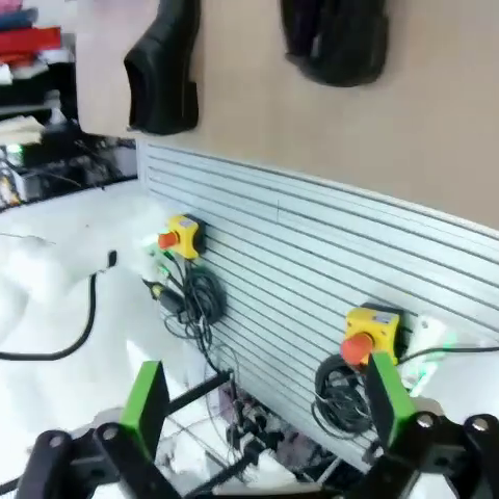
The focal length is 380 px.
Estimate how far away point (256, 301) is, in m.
0.793
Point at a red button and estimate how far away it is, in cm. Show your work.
Position in the image: (358, 345)
Edge pixels: (344, 360), (368, 335)
Apparent size = √((368 − 344)² + (360 − 335)²) = 35 px
Actual size ≈ 4.9 cm
Depth = focal length × actual size ÷ apparent size = 380 × 4.9 ÷ 35 = 53.2 cm
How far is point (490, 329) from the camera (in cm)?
43.7
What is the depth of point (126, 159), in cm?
279.8
